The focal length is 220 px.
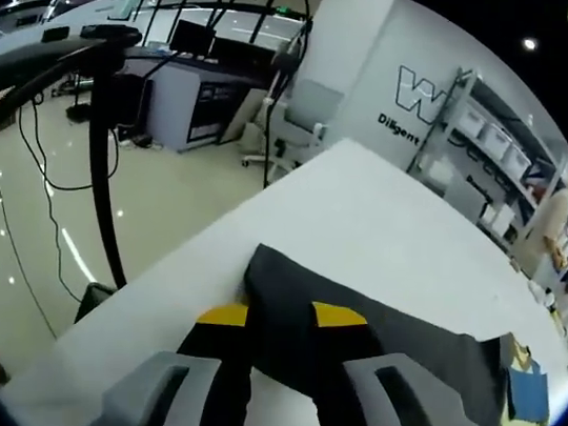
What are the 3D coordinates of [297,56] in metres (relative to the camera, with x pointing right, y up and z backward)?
(0.126, 1.526, -1.792)

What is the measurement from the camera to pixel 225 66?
1973 mm

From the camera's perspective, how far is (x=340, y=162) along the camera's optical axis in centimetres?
50.6

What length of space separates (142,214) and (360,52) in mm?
2293

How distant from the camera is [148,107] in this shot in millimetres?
1576

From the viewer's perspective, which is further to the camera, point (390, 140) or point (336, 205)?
point (390, 140)

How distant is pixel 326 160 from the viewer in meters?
0.472

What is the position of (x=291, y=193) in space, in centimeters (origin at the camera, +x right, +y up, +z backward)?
(1.0, 2.6, -29.1)

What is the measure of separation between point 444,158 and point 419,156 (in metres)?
0.330

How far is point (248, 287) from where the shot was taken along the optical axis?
150mm

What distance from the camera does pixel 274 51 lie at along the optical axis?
90.66 inches

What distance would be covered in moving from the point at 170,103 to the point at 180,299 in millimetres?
1881

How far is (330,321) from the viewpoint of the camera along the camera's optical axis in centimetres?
8.7

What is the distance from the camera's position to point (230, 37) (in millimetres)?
2659

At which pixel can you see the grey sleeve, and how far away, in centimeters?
(407, 338), 15.4 centimeters

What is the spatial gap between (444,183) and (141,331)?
6.811ft

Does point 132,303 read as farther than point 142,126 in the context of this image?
No

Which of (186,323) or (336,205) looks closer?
(186,323)
